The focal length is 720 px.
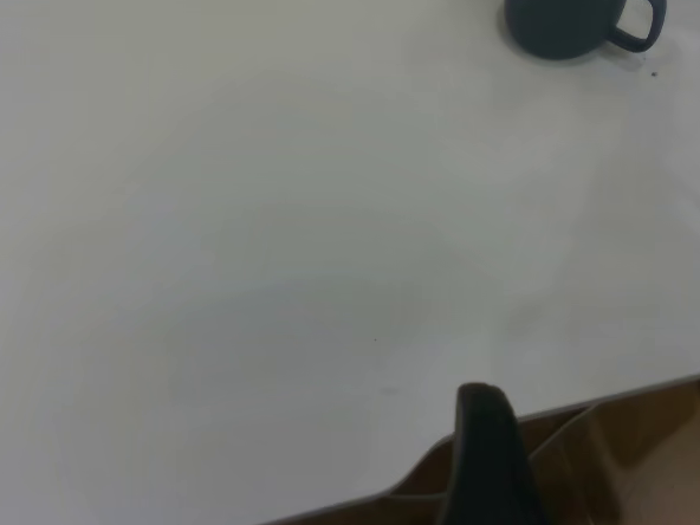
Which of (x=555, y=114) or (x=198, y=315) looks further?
(x=555, y=114)

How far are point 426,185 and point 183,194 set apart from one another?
18.0 cm

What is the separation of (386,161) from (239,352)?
0.602ft

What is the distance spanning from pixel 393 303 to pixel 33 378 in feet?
0.791

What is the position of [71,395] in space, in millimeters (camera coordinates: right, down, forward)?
(-179, 86, 472)

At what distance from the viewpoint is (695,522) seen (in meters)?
1.239

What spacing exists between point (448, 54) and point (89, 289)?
335mm

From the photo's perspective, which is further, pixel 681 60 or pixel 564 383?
pixel 681 60

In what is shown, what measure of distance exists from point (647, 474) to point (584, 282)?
3.034ft

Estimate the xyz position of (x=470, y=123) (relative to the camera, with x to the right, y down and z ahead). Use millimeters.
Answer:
(94, -109, 566)

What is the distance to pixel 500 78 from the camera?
586 mm

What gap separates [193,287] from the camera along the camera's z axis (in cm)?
50.6

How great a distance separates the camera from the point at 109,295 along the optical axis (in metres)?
0.504

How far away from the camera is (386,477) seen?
0.446 m

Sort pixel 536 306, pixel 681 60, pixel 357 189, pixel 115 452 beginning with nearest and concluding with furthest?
1. pixel 115 452
2. pixel 536 306
3. pixel 357 189
4. pixel 681 60

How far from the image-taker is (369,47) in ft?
1.974

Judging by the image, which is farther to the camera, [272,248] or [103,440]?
[272,248]

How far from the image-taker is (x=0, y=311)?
0.499 meters

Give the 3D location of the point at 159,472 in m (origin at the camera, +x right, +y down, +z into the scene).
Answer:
(-0.118, 0.130, 0.450)

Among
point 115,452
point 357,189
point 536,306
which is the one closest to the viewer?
point 115,452

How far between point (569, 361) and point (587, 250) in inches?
3.39

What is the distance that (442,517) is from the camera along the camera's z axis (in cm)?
9.0

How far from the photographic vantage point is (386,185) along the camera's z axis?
54.2 centimetres
